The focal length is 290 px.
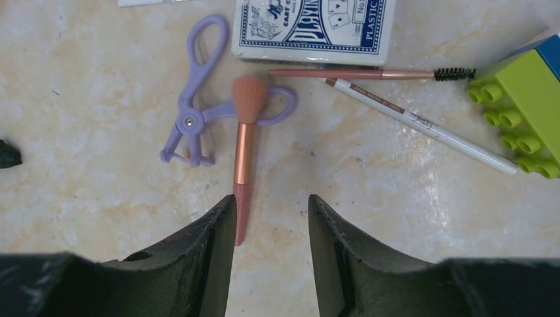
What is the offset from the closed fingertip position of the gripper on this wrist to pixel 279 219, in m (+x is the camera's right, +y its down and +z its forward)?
(0.003, 0.021, 0.052)

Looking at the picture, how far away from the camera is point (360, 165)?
0.604ft

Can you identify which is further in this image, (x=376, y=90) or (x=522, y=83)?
(x=376, y=90)

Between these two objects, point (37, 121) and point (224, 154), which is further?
point (37, 121)

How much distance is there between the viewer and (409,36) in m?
0.168

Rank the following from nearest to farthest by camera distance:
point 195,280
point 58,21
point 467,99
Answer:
point 195,280 < point 467,99 < point 58,21

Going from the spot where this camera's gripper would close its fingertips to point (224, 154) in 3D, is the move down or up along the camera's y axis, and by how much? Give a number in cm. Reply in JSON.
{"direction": "up", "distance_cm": 2.4}

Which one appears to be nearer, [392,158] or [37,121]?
[392,158]

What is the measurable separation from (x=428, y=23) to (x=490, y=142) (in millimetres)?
79

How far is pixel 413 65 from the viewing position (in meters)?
0.170

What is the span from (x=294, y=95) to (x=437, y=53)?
0.088m

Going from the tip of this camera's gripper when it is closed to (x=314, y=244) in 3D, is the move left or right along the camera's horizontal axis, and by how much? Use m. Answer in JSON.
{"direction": "right", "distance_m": 0.018}

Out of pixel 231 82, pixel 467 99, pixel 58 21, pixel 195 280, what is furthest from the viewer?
pixel 58 21

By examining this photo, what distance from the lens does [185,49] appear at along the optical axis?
0.645 feet

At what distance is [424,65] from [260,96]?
9.9cm

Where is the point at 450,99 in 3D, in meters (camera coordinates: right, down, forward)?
(0.101, -0.036, 0.168)

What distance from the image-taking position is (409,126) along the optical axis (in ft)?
0.569

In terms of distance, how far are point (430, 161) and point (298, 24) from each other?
114 mm

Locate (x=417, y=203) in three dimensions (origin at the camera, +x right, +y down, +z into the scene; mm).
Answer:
(87, 27, 180)

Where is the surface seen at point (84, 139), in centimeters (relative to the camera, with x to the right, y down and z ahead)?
(-15.6, -1.6, 22.4)

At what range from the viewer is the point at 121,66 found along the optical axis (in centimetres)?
20.8

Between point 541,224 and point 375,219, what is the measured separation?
95 mm

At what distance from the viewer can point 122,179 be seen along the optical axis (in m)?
0.222

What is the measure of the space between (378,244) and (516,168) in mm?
135

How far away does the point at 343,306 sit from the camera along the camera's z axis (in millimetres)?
71

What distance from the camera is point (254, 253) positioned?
0.685 feet

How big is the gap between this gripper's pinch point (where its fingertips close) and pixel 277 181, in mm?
49
